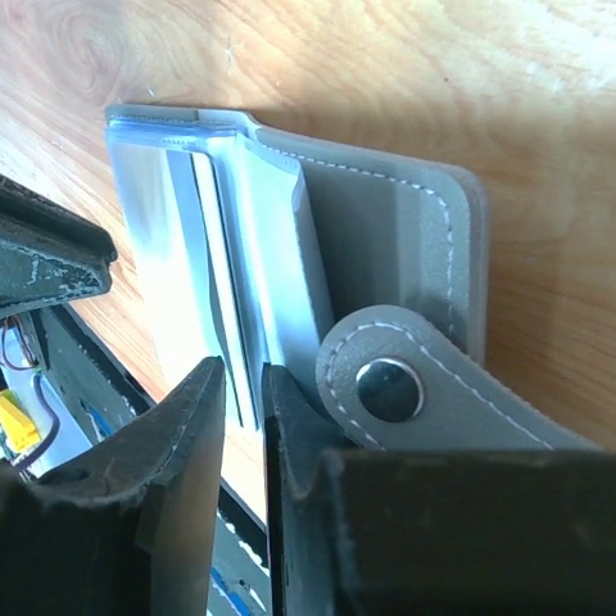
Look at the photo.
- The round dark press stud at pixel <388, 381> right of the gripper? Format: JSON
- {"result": true}
